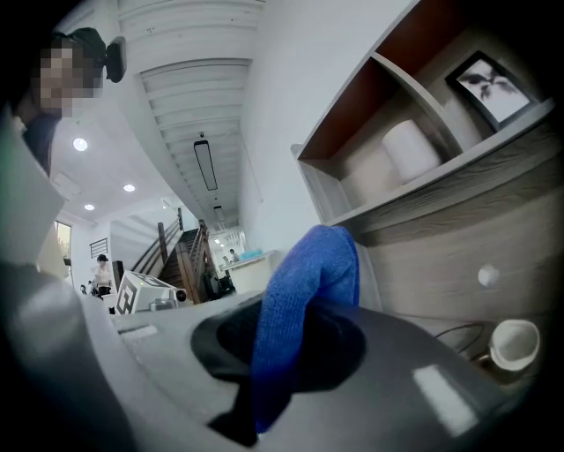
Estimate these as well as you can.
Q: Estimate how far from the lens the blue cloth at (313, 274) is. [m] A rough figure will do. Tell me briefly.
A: Relative to the camera, the blue cloth at (313, 274) sits at a depth of 0.08 metres.
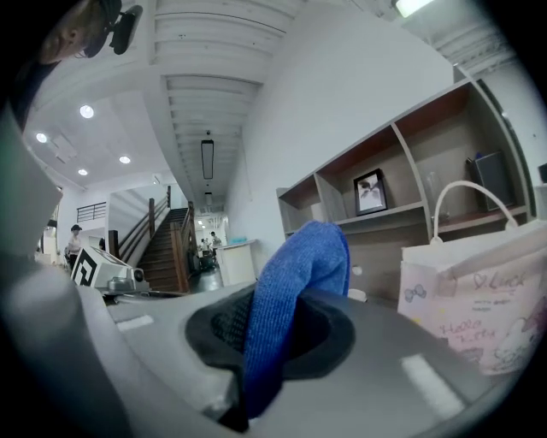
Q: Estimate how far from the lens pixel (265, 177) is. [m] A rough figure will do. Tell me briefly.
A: Relative to the camera, pixel (265, 177) sits at a depth of 1.30 metres.
